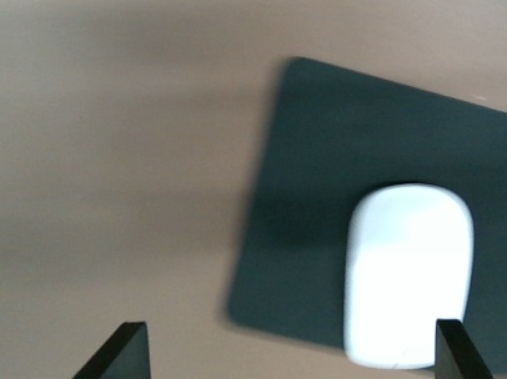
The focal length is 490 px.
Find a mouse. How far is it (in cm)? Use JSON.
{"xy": [410, 274], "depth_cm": 23.8}
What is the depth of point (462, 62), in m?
0.228
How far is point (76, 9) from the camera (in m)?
0.223
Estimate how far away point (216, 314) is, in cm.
28.0
